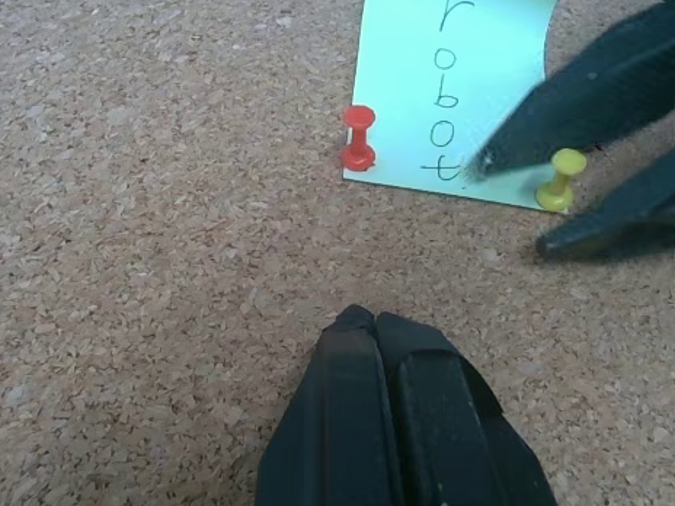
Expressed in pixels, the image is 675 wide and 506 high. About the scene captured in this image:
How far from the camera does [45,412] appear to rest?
0.299 ft

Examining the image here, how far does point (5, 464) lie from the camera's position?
86mm

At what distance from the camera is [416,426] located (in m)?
0.064

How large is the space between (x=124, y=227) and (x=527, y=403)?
0.084 meters

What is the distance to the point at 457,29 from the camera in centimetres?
16.4

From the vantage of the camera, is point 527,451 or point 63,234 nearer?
point 527,451

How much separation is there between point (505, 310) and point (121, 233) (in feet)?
0.254

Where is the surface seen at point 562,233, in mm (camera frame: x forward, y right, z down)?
(116, 45, -4)

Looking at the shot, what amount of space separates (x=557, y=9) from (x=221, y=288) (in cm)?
13.9

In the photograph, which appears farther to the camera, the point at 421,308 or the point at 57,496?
the point at 421,308

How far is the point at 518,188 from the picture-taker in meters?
0.133

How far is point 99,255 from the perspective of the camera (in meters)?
0.109

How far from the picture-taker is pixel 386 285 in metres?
0.114

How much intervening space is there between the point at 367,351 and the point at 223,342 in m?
0.034

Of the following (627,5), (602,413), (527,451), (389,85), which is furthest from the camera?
(627,5)

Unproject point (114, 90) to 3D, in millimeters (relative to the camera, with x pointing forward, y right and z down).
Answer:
(134, -52, -38)

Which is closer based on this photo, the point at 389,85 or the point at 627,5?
the point at 389,85

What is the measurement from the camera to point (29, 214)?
112 millimetres

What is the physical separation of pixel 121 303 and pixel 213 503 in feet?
0.131

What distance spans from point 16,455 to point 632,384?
0.357 ft

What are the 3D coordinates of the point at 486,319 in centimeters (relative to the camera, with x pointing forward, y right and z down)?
(11.2, 2.9, 1.3)

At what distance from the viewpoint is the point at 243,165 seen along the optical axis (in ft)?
0.414

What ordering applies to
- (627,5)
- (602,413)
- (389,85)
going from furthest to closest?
1. (627,5)
2. (389,85)
3. (602,413)
